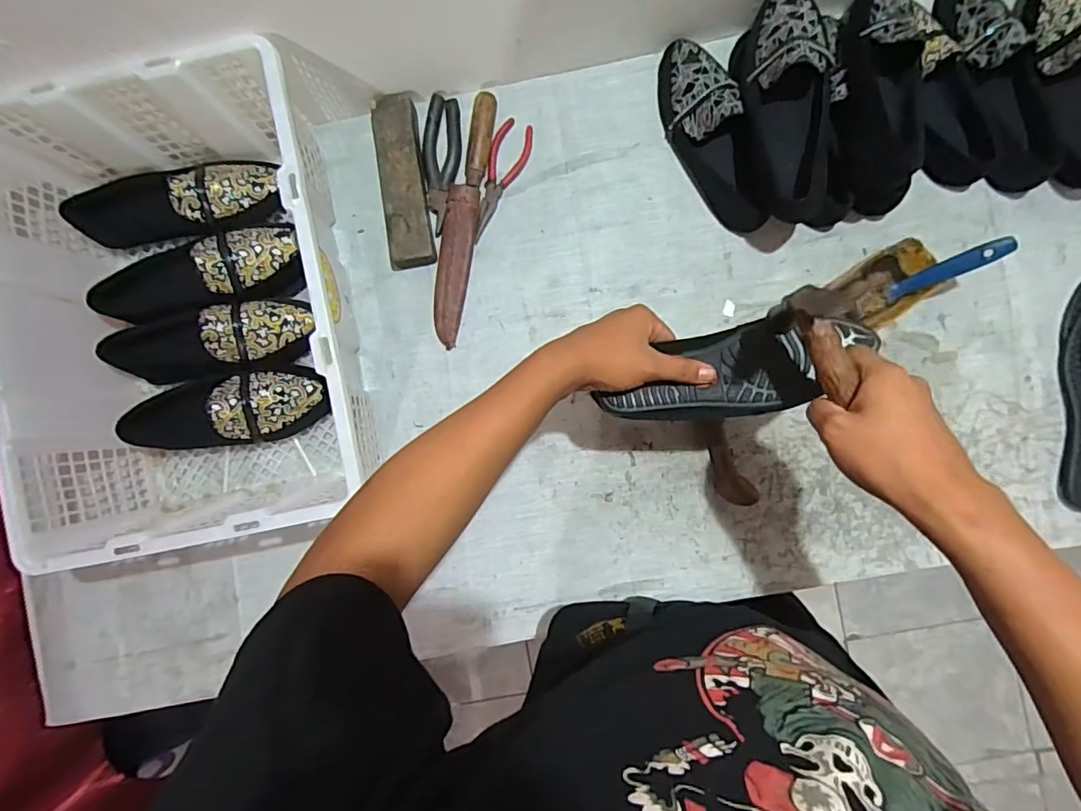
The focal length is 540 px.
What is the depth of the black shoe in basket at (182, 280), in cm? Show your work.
Opposite edges: (85, 298), (301, 258)
Actual span across the line of sight ≈ 26.2 cm
Span in the image = √((301 − 85)² + (298 − 258)²) = 220 px
Depth = focal length × actual span ÷ span in the image = 540 × 26.2 ÷ 220 = 64.3 cm
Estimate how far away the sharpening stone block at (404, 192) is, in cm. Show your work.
Opposite edges: (391, 93), (415, 268)
Actual span across the line of sight ≈ 21.3 cm
Span in the image = √((415 − 391)² + (268 − 93)²) = 177 px
Depth = focal length × actual span ÷ span in the image = 540 × 21.3 ÷ 177 = 65.0 cm
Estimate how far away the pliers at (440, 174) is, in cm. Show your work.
Opposite edges: (439, 92), (438, 236)
Actual span across the line of sight ≈ 17.8 cm
Span in the image = √((439 − 438)² + (236 − 92)²) = 144 px
Depth = focal length × actual span ÷ span in the image = 540 × 17.8 ÷ 144 = 66.8 cm
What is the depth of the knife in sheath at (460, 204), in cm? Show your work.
Opposite edges: (490, 92), (439, 341)
Actual span across the line of sight ≈ 31.1 cm
Span in the image = √((490 − 439)² + (341 − 92)²) = 254 px
Depth = focal length × actual span ÷ span in the image = 540 × 31.1 ÷ 254 = 66.1 cm
